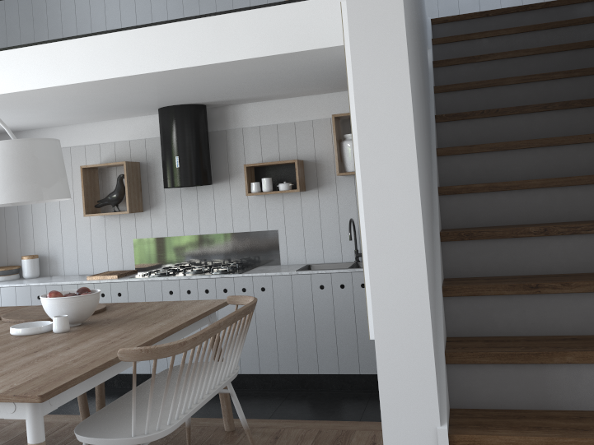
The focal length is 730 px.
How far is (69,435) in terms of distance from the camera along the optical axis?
4.33m

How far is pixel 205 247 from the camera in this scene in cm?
633

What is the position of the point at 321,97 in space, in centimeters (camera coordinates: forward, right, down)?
(606, 20, -104)

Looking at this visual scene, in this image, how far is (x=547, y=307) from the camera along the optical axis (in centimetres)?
279

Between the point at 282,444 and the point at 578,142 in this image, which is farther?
the point at 282,444

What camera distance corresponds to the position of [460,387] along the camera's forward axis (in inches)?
102

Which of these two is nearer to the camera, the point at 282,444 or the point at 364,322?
the point at 282,444

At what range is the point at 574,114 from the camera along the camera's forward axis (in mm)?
3773

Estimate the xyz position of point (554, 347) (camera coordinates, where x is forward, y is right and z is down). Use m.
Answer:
(2.59, 0.86, 0.41)

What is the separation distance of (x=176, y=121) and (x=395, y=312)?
3.94 metres

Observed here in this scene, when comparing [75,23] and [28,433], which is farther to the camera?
[75,23]

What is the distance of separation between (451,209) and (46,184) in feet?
6.03

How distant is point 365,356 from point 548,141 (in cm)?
250

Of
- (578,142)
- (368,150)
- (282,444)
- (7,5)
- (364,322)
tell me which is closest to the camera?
(368,150)

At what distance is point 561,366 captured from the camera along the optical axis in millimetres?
2532

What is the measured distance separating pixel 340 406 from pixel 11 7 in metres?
3.52

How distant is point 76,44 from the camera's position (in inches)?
175

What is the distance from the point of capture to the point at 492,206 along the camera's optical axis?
3.35 metres

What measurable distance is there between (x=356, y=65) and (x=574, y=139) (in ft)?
5.28

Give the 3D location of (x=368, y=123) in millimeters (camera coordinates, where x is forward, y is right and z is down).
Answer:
(2323, 224, -313)

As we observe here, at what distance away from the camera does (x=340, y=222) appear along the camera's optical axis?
6.07 m

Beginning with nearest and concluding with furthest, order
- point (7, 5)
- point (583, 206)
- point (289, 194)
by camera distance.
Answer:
point (583, 206) < point (7, 5) < point (289, 194)

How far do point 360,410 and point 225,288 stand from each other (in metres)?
1.40
